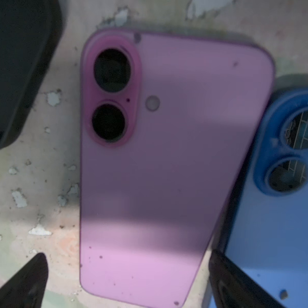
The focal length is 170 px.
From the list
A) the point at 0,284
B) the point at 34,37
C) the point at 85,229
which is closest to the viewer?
the point at 34,37

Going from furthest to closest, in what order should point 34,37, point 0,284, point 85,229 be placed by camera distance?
point 0,284, point 85,229, point 34,37

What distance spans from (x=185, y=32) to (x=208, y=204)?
0.069 meters

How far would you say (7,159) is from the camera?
84mm

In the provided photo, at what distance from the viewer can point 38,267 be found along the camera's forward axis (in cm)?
7.3

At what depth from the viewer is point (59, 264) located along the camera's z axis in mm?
112

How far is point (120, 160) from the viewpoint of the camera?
7.7cm

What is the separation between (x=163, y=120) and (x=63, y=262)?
11.5 centimetres

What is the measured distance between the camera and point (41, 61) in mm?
65

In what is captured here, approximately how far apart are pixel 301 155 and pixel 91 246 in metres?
0.108

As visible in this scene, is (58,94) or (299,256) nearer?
(58,94)

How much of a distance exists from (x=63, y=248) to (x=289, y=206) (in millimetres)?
128

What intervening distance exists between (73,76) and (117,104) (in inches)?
1.02

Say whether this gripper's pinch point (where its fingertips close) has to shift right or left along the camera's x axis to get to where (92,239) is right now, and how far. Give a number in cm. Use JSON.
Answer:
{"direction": "left", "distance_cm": 1.9}

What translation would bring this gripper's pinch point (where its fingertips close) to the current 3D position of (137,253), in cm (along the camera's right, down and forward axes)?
(0.7, 0.0, 0.7)

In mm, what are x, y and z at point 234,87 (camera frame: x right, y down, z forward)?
(28, -22, 69)

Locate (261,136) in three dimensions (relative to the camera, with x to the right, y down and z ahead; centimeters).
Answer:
(4.1, -0.6, 7.7)

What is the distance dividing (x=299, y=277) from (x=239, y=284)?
55 mm

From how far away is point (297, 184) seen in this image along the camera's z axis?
0.083 metres

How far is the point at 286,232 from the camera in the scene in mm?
94

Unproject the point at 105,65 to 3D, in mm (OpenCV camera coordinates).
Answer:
(-19, -31, 64)

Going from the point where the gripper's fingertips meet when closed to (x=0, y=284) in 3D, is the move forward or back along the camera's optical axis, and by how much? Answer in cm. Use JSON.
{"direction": "forward", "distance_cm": 3.0}

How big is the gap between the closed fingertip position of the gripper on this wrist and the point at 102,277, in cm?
3.1

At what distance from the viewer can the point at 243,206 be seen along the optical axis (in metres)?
0.088

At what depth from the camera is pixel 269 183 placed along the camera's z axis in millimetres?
83

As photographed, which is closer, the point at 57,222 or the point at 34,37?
the point at 34,37
